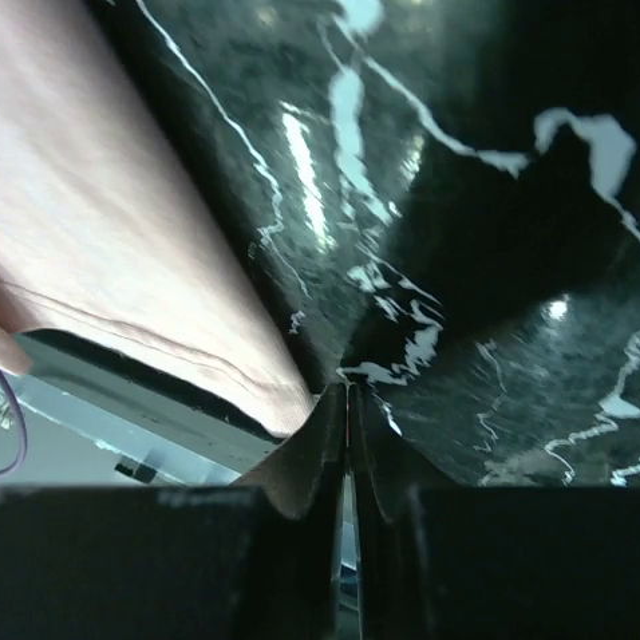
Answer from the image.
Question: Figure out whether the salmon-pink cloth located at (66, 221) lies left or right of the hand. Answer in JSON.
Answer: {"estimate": "left"}

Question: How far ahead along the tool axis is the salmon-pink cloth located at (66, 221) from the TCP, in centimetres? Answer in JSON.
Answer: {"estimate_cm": 1.3}

